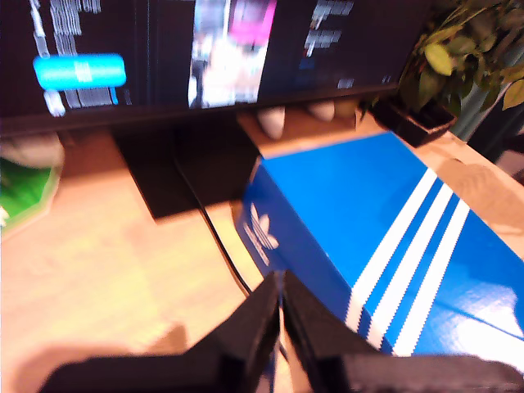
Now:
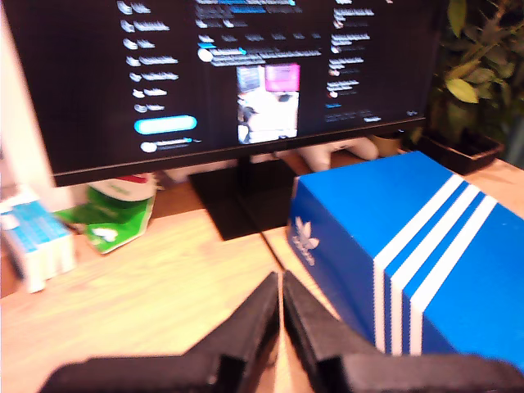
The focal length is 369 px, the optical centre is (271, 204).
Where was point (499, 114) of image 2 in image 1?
[462, 85]
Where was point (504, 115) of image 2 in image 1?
[465, 86]
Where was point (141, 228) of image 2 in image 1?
[45, 204]
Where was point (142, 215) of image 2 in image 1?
[47, 188]
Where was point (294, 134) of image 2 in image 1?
[254, 99]
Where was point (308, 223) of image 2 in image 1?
[266, 217]
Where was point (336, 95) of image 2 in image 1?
[310, 53]
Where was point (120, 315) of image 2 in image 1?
[21, 336]
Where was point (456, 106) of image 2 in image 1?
[427, 75]
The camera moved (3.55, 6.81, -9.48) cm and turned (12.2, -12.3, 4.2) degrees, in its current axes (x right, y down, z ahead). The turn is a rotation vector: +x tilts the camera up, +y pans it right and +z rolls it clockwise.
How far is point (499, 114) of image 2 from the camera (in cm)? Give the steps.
In image 1: (462, 85)
Lens distortion: small
With the camera's turn undone = (462, 85) rotated by (-12.2, 12.3, -4.2) degrees = (555, 139)
Parallax in x = 555 − 499 = 56 px
Pixels from centre = 555 − 271 = 284 px
Depth = (focal length × move right − pixels from centre × move ahead) ÷ parallax = (369 × 3.55 − 284 × (-9.48)) ÷ 56 = (1309.95 − (-2692.32)) ÷ 56 = 4002.27 ÷ 56 = 71.5 cm
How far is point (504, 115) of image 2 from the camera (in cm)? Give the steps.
In image 1: (465, 86)
Lens distortion: small
With the camera's turn undone = (465, 86) rotated by (-12.2, 12.3, -4.2) degrees = (559, 140)
Parallax in x = 559 − 504 = 55 px
Pixels from centre = 559 − 271 = 288 px
Depth = (focal length × move right − pixels from centre × move ahead) ÷ parallax = (369 × 3.55 − 288 × (-9.48)) ÷ 55 = (1309.95 − (-2730.24)) ÷ 55 = 4040.19 ÷ 55 = 73.5 cm
